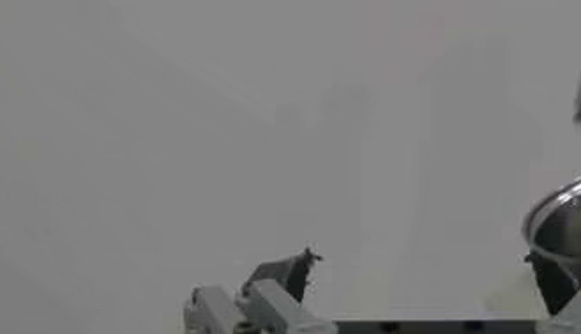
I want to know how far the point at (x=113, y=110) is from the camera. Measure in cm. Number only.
64.5
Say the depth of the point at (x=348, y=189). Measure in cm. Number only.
64.2
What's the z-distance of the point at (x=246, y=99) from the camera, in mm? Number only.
635
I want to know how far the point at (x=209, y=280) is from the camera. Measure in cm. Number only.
66.7
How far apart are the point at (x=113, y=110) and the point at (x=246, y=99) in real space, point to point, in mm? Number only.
137
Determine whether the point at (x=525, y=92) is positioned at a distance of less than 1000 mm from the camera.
Yes.
